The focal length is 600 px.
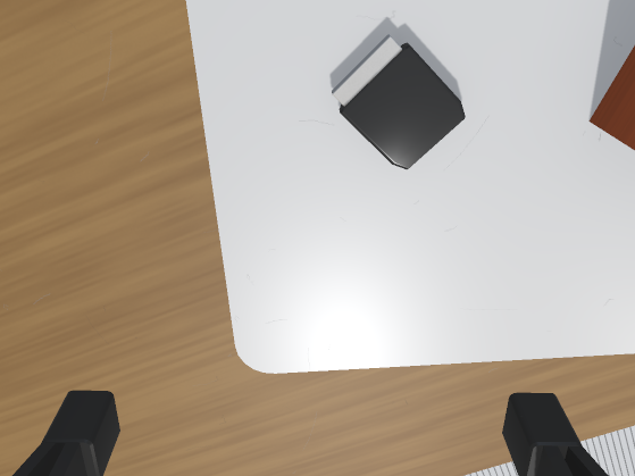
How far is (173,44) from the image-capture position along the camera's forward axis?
0.223 meters

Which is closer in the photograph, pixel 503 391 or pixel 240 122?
pixel 240 122

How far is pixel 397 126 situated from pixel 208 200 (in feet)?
0.276

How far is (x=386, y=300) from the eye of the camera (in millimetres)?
276

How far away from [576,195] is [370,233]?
0.288ft

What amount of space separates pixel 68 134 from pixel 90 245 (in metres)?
0.050

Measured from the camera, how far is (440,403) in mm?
306

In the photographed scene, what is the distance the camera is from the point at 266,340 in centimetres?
28.4

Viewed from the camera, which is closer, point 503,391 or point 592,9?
point 592,9

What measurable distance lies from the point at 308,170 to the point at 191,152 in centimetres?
4.8

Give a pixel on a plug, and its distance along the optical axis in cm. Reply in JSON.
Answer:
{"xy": [398, 102], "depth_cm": 22.6}

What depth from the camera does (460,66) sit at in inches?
9.01

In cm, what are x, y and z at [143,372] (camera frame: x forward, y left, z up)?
(29.2, 8.5, -6.6)

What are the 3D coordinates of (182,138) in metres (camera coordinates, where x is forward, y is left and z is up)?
(0.239, 0.055, 0.040)

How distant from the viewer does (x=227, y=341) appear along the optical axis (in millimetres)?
285

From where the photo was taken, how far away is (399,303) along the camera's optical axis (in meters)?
0.277

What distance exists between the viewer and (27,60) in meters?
0.224
